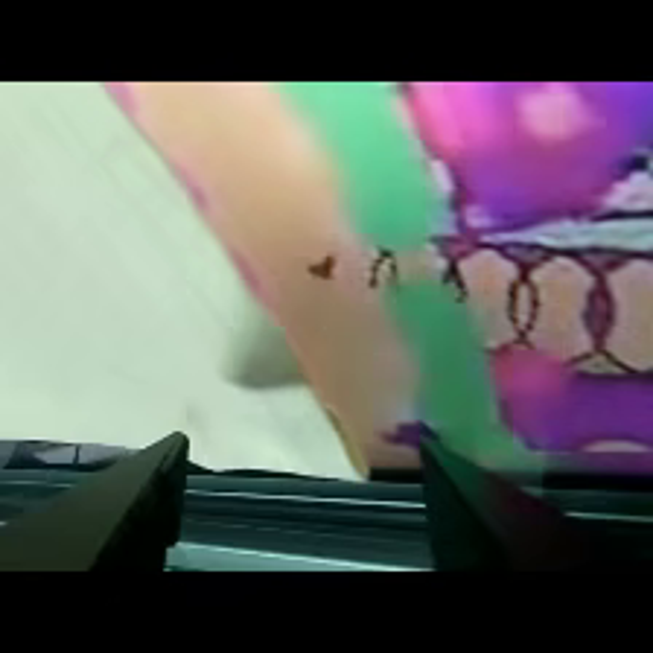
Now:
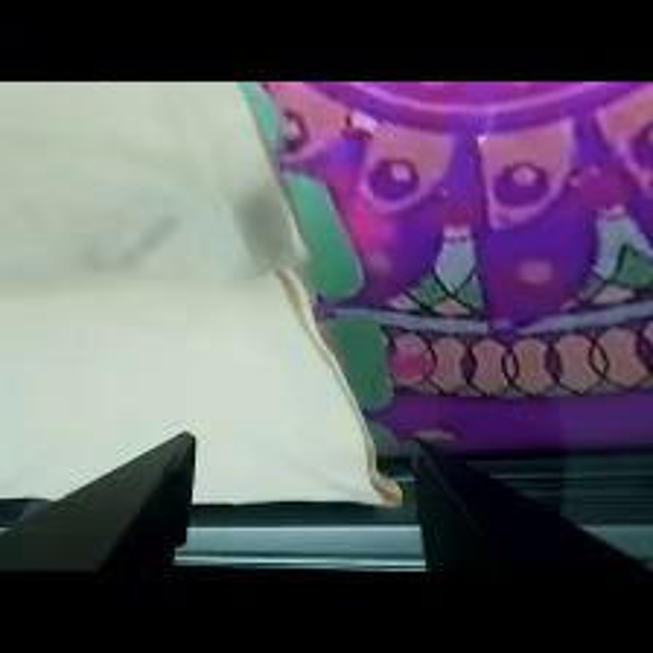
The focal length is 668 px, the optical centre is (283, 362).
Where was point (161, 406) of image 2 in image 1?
[136, 379]
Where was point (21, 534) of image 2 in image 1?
on the gripper
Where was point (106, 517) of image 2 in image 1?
on the gripper
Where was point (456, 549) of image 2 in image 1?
on the gripper
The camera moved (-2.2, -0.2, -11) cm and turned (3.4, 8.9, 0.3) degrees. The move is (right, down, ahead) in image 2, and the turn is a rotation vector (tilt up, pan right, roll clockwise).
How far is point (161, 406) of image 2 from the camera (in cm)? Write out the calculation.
Same point in image 1: (136, 379)
Lens distortion: small
Corrected for the turn = (136, 379) rotated by (-3.4, -8.9, -0.3) degrees = (22, 422)
Parallax in x = 22 - 161 = -139 px
Pixels from centre = 22 - 283 = -261 px
Depth = (focal length × move right - pixels from centre × move ahead) / parallax = (668 × (-2.2) - (-261) × (-11)) / (-139) = (-1469.6 - 2871) / (-139) = -4340.6 / (-139) = 31.2 cm
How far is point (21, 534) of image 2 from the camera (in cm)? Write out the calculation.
Same point in image 1: it moves with the camera, so can't triangulate
Depth by eye ≈ 10.8 cm
